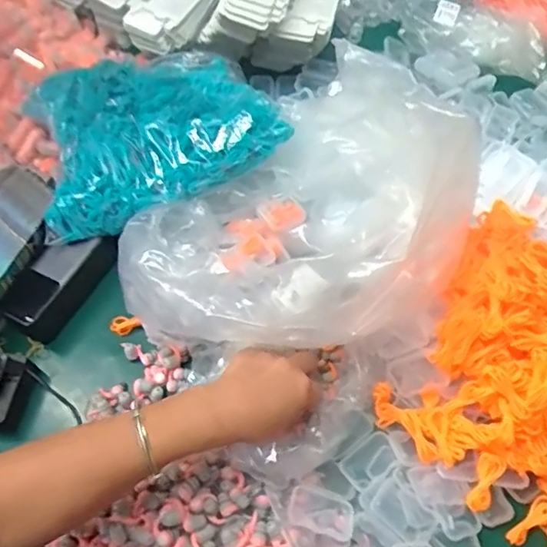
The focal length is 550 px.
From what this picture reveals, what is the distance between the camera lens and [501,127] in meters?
0.720

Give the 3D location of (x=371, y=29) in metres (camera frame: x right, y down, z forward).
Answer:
(0.151, -0.376, 0.851)

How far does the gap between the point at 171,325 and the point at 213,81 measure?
34.3 cm

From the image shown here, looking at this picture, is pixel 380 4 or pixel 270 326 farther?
pixel 380 4

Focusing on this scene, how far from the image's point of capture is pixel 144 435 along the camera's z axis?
0.418 meters

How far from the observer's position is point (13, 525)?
378 millimetres

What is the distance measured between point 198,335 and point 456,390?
0.789 feet

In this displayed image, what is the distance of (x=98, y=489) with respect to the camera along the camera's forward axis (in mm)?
401

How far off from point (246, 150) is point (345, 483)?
35.4cm

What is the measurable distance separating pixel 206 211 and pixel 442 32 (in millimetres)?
438

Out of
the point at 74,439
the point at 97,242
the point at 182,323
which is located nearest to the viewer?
the point at 74,439

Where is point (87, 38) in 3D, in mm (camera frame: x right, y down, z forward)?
(-272, -342, 805)

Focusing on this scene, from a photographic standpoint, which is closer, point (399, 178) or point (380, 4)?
point (399, 178)

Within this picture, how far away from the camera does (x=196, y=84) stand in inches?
26.59

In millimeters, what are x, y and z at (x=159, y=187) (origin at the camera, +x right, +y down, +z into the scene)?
(-127, -96, 615)

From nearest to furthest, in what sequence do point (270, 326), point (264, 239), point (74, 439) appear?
point (74, 439)
point (270, 326)
point (264, 239)

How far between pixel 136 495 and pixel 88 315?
0.737 ft

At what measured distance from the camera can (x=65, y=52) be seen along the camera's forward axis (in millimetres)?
812

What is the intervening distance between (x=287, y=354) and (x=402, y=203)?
182 millimetres

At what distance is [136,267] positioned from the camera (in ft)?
1.652

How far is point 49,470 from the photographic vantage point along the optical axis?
0.389m

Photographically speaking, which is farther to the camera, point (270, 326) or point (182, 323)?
point (182, 323)

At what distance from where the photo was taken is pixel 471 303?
19.33 inches
